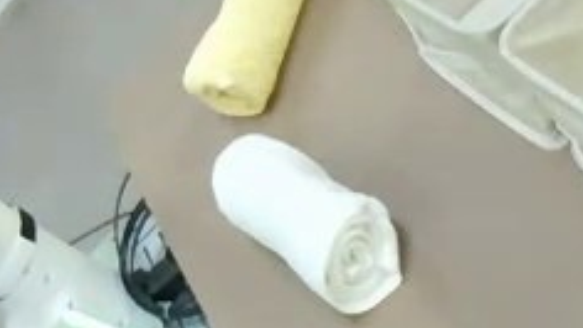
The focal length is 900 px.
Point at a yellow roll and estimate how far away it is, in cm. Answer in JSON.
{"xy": [233, 67], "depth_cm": 88.6}
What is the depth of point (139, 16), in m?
3.135
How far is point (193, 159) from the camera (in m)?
0.971
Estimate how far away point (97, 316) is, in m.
1.070
